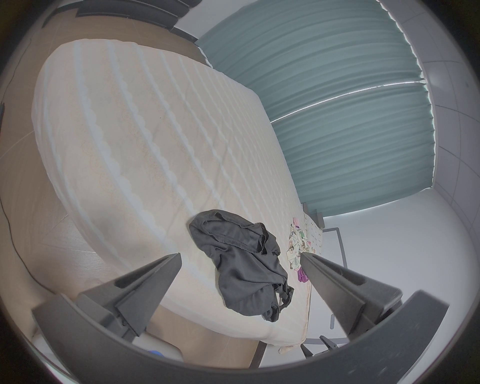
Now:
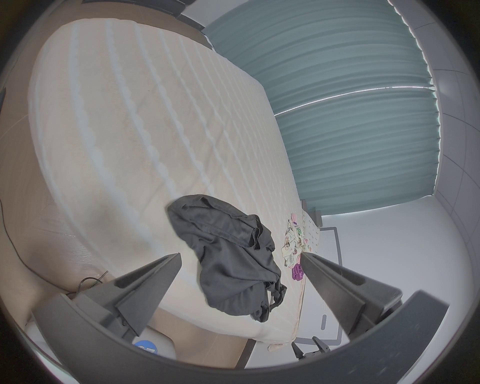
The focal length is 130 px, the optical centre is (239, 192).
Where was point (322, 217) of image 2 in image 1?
[324, 218]
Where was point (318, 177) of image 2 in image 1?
[317, 179]
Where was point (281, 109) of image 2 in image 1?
[277, 116]
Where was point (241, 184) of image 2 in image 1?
[246, 196]
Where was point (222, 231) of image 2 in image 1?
[234, 240]
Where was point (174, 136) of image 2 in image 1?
[187, 159]
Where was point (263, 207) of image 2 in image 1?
[267, 215]
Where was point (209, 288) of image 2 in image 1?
[226, 290]
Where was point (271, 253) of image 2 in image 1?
[277, 257]
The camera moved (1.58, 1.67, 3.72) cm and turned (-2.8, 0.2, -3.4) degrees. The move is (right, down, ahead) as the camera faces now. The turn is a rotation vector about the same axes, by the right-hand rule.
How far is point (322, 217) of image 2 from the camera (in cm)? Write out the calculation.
Same point in image 1: (324, 218)
Lens distortion: too large to triangulate
Depth by eye ≈ 188.5 cm
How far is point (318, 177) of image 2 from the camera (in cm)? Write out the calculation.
Same point in image 1: (317, 179)
Lens distortion: too large to triangulate
Depth by eye ≈ 164.1 cm
